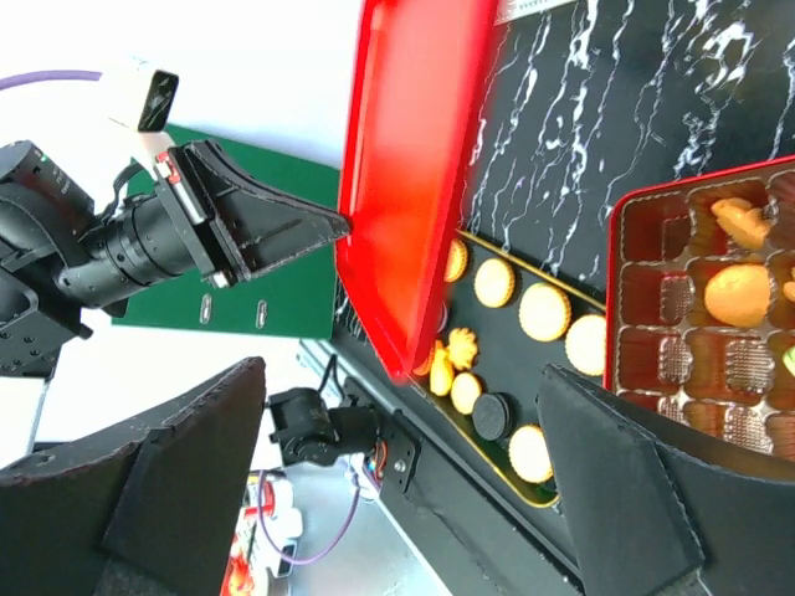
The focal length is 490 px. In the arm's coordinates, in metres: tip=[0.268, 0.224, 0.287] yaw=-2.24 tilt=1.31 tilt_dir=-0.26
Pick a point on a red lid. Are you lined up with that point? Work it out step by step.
Red lid: pixel (424, 56)
Where the gripper would land, going straight down: (760, 386)
Gap right in the image ≈ -0.033 m
Gap up in the image ≈ 0.150 m
Image right, in the arm's axes = (cos(yaw), sin(yaw)) = (cos(-2.24), sin(-2.24)) = (-0.620, -0.784)
Image up, in the arm's axes = (-sin(yaw), cos(yaw)) = (0.784, -0.620)
Move = gap right · image right + gap up · image up = -0.033 · (-0.620, -0.784) + 0.150 · (0.784, -0.620) = (0.138, -0.067) m
Target = tip + move = (0.268, 0.224) + (0.138, -0.067) = (0.406, 0.157) m
Distance to move = √(0.138² + (-0.067)²) = 0.153 m
Lined up (within 0.02 m)? 0.153 ≥ 0.02, so no
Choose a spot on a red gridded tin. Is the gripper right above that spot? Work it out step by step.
Red gridded tin: pixel (716, 378)
Where the gripper would land, going straight down: (760, 386)
Gap right in the image ≈ -0.023 m
Gap up in the image ≈ 0.006 m
Image right, in the arm's axes = (cos(yaw), sin(yaw)) = (cos(-2.24), sin(-2.24)) = (-0.620, -0.784)
Image up, in the arm's axes = (-sin(yaw), cos(yaw)) = (0.784, -0.620)
Move = gap right · image right + gap up · image up = -0.023 · (-0.620, -0.784) + 0.006 · (0.784, -0.620) = (0.019, 0.014) m
Target = tip + move = (0.268, 0.224) + (0.019, 0.014) = (0.287, 0.238) m
Distance to move = √(0.019² + 0.014²) = 0.024 m
Lined up (within 0.02 m)? 0.024 ≥ 0.02, so no
